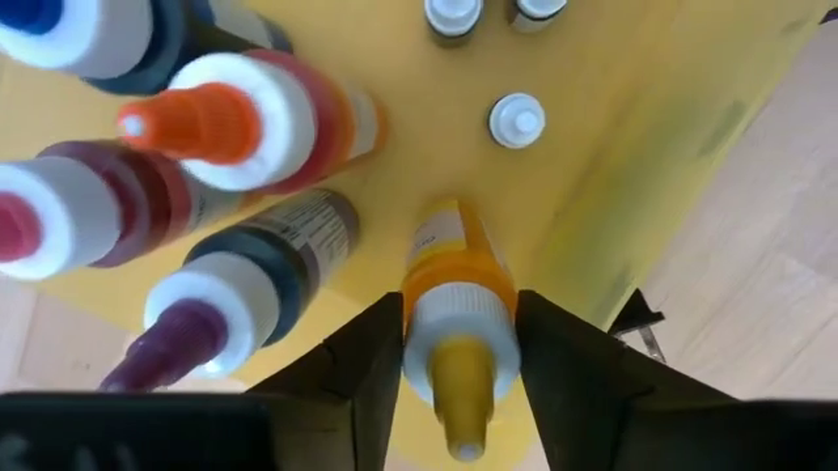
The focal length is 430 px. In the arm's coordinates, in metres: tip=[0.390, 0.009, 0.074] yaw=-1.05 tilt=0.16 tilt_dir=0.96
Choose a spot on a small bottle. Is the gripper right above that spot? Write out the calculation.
Small bottle: pixel (458, 288)
Where the gripper would land: (461, 313)
Error right in the image ≈ -0.002 m
Error up in the image ≈ 0.011 m
Image right, in the arm's axes = (cos(yaw), sin(yaw)) = (cos(-1.05), sin(-1.05)) = (0.498, -0.867)
Image up, in the arm's axes = (-sin(yaw), cos(yaw)) = (0.867, 0.498)
Move = error right * image right + error up * image up = -0.002 * (0.498, -0.867) + 0.011 * (0.867, 0.498) = (0.009, 0.007) m
Goal = tip + move = (0.390, 0.009) + (0.009, 0.007) = (0.399, 0.016) m
Distance to move = sqrt(0.009^2 + 0.007^2) = 0.011 m
Lined up (within 0.02 m)? 0.011 < 0.02, so yes
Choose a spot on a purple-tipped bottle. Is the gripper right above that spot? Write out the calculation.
Purple-tipped bottle: pixel (185, 340)
Where the gripper would land: (461, 313)
Error right in the image ≈ -0.058 m
Error up in the image ≈ 0.003 m
Image right, in the arm's axes = (cos(yaw), sin(yaw)) = (cos(-1.05), sin(-1.05)) = (0.498, -0.867)
Image up, in the arm's axes = (-sin(yaw), cos(yaw)) = (0.867, 0.498)
Move = error right * image right + error up * image up = -0.058 * (0.498, -0.867) + 0.003 * (0.867, 0.498) = (-0.026, 0.052) m
Goal = tip + move = (0.390, 0.009) + (-0.026, 0.052) = (0.364, 0.061) m
Distance to move = sqrt((-0.026)^2 + 0.052^2) = 0.058 m
Lined up (within 0.02 m)? 0.058 >= 0.02, so no
